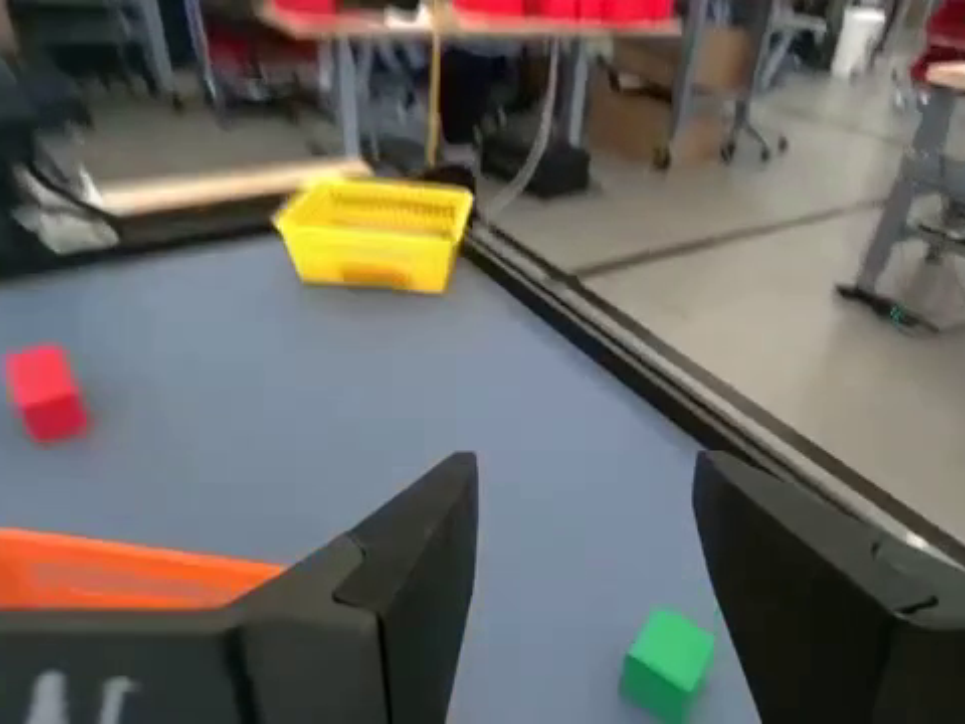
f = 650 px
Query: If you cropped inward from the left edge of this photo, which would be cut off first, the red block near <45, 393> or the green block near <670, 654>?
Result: the red block
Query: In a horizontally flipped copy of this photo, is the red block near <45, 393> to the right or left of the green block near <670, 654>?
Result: right
